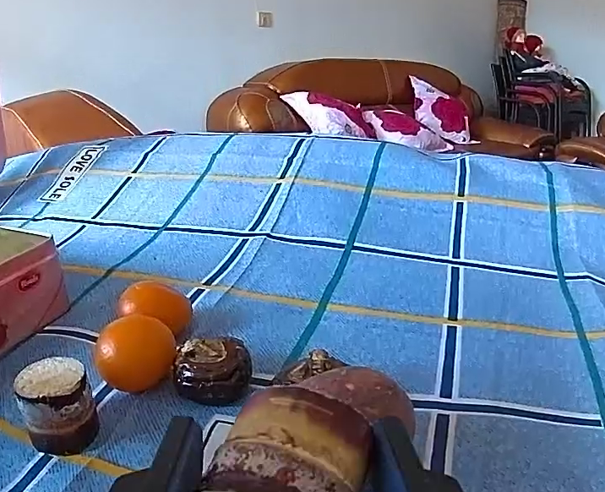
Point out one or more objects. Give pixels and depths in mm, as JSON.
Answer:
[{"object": "cut brown fruit", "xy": [289, 483], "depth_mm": 89}, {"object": "desk", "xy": [529, 305], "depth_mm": 300}]

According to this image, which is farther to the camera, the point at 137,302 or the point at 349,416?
the point at 137,302

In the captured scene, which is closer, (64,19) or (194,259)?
(194,259)

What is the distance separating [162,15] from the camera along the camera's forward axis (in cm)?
239.0

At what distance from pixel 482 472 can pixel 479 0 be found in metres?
4.47

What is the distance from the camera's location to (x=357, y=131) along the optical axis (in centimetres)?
238.0

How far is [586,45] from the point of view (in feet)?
11.69

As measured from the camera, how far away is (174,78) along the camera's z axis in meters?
2.54

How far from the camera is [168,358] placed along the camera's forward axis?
22.9cm

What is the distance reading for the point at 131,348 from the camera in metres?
0.22

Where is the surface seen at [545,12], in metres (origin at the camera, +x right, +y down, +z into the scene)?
(2.069, -2.032, 3.770)

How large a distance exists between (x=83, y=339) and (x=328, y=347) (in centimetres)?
13.5

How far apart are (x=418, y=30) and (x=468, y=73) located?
2.157 feet

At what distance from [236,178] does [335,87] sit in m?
2.50

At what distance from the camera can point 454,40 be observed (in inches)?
147.13

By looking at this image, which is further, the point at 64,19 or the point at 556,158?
the point at 556,158

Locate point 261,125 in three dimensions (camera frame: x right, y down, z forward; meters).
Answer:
(-0.195, -0.587, 2.473)

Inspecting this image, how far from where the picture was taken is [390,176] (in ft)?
1.45
